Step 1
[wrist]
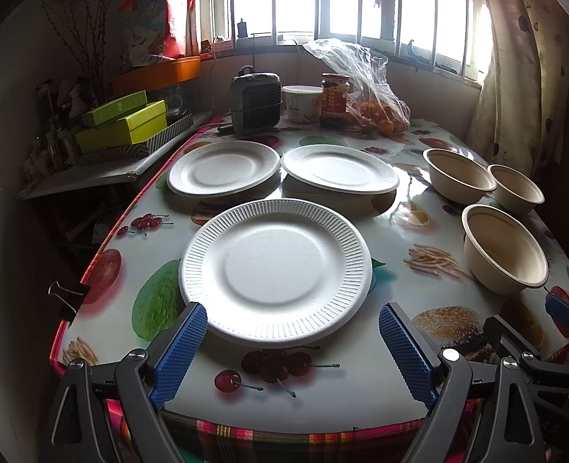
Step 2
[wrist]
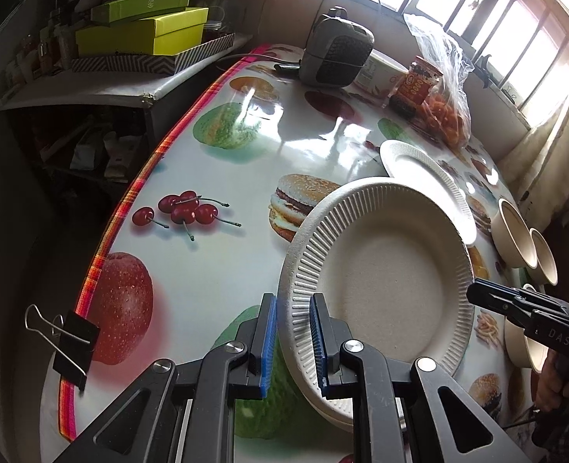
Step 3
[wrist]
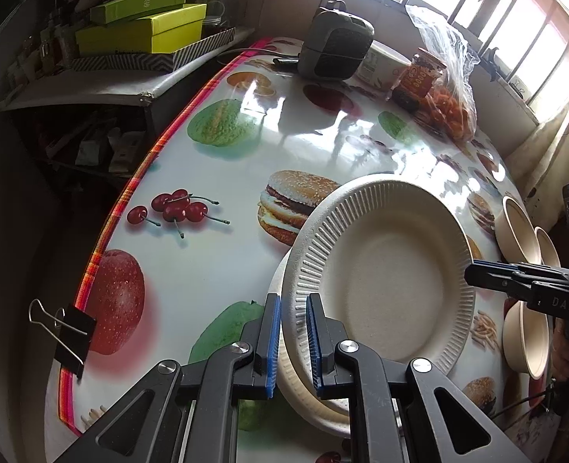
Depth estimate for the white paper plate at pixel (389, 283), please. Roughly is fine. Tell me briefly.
About 151 mm from the camera.
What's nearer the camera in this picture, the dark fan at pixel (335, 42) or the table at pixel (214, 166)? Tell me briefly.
The table.
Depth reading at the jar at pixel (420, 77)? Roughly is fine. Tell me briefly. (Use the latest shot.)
About 324 mm from the camera.
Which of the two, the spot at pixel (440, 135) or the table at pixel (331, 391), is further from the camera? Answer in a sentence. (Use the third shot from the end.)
The spot at pixel (440, 135) lies farther out.
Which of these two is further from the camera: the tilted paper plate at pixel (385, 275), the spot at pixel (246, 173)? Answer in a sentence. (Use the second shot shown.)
It would be the spot at pixel (246, 173).
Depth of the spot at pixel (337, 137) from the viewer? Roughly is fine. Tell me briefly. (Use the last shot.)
271 mm or so.
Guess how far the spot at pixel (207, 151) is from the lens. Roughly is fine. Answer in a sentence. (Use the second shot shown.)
The camera is 212 mm from the spot at pixel (207, 151).
